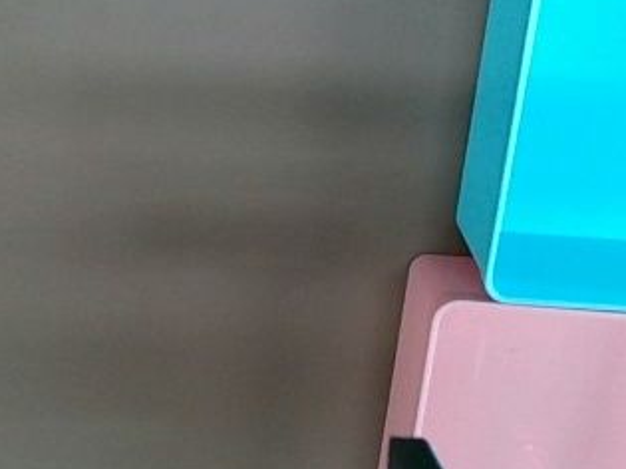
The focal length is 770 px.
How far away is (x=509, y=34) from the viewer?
18.10 inches

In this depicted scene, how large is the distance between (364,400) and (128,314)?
0.19 meters

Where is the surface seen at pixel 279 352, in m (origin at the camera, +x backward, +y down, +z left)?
(-0.591, 0.089, 0.027)

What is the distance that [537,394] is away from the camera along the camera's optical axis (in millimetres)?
623

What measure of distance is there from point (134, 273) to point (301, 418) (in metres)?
0.17

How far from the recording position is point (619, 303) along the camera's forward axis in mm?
493

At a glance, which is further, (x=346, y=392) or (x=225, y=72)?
(x=346, y=392)

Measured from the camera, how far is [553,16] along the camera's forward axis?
52.5 centimetres

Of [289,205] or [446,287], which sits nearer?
[446,287]

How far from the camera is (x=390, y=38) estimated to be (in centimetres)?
52.0

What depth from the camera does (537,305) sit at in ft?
1.58

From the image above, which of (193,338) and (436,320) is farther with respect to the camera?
(193,338)

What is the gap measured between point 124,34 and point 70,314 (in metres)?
0.21

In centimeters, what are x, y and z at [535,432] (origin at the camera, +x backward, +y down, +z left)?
(-63.5, 15.2, -17.0)

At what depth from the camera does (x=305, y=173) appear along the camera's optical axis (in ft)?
1.79

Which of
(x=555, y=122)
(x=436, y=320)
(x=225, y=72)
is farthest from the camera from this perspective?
(x=555, y=122)

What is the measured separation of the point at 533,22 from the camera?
0.42 metres

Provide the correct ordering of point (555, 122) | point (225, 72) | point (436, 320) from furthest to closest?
point (555, 122)
point (225, 72)
point (436, 320)

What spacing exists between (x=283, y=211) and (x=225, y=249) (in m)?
0.05

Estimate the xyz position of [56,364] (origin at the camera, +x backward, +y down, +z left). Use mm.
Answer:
(-576, 99, 196)

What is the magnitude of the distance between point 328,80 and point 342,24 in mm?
38

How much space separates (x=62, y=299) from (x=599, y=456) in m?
0.44

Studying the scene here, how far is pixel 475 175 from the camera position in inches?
20.29
